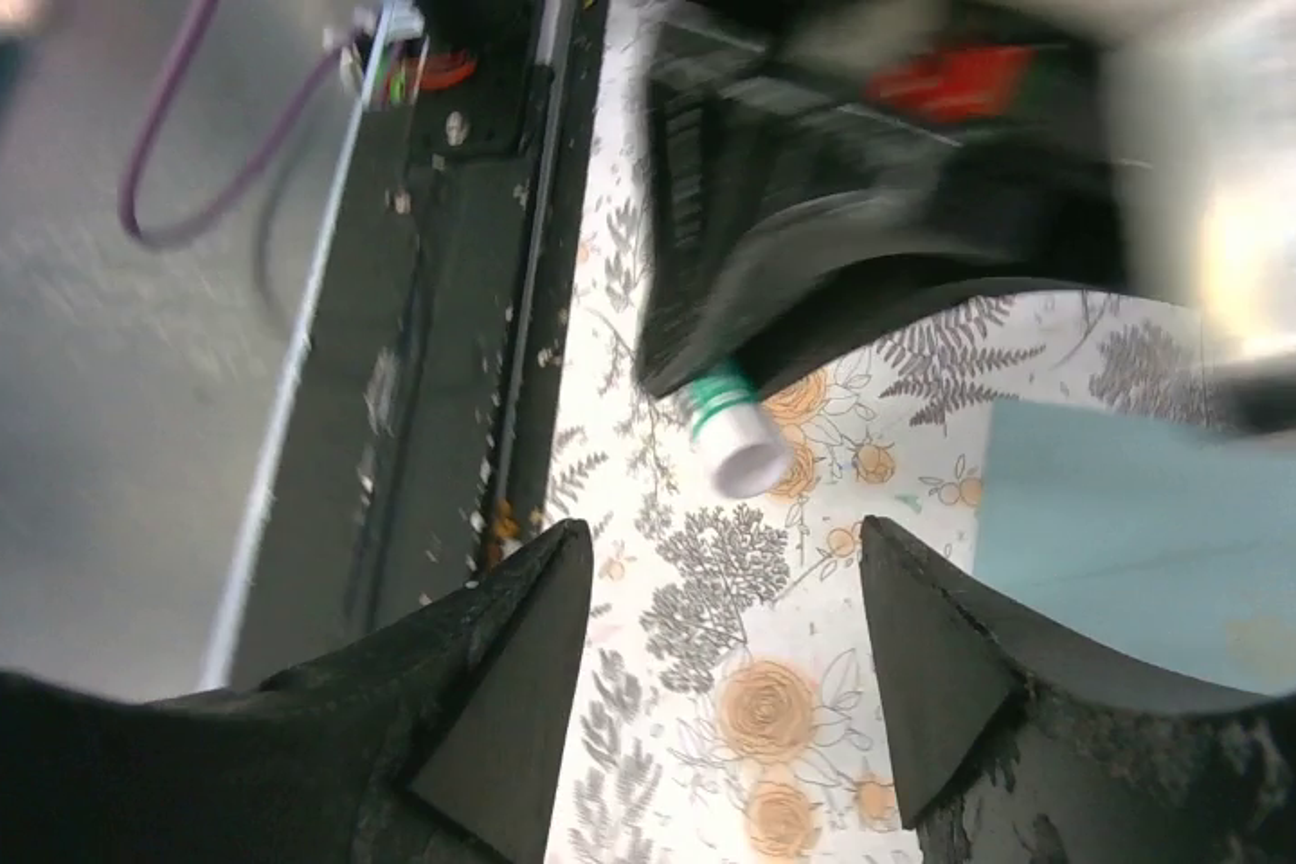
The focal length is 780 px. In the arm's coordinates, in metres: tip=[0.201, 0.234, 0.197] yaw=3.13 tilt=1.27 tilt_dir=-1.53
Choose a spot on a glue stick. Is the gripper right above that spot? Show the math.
Glue stick: pixel (740, 449)
Where the gripper would land: (803, 656)
Error right in the picture ≈ 0.001 m
Error up in the picture ≈ 0.024 m
Picture right, in the arm's axes = (cos(yaw), sin(yaw)) = (cos(3.13), sin(3.13)) = (-1.000, 0.012)
Picture up, in the arm's axes = (-sin(yaw), cos(yaw)) = (-0.012, -1.000)
Move = error right * picture right + error up * picture up = 0.001 * (-1.000, 0.012) + 0.024 * (-0.012, -1.000) = (-0.001, -0.024) m
Goal = tip + move = (0.201, 0.234) + (-0.001, -0.024) = (0.200, 0.210) m
Distance to move = sqrt((-0.001)^2 + (-0.024)^2) = 0.024 m
Lined up (within 0.02 m)? 0.024 >= 0.02, so no
